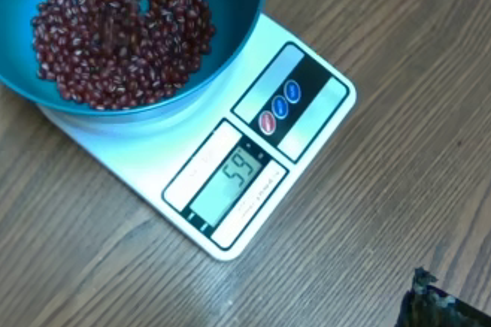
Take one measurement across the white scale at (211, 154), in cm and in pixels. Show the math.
Actual size ≈ 14.9 cm
Edge pixels: (133, 188), (273, 23)
Size in the image = √((273 − 133)² + (188 − 23)²) = 216 px
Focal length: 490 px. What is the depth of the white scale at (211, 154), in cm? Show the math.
Depth = focal length × actual size ÷ size in the image = 490 × 14.9 ÷ 216 = 33.8 cm
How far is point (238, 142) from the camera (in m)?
0.316
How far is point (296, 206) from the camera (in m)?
0.324
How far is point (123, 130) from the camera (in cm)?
30.9
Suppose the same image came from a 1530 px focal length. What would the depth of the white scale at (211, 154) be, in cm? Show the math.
Depth = focal length × actual size ÷ size in the image = 1530 × 14.9 ÷ 216 = 105.5 cm
